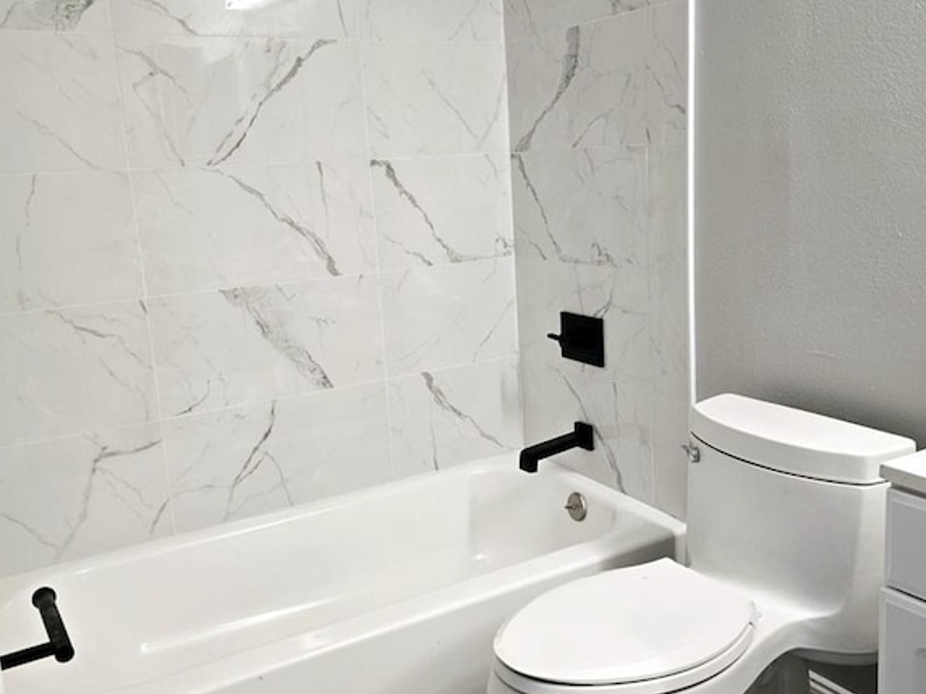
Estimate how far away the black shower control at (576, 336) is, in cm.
260.5
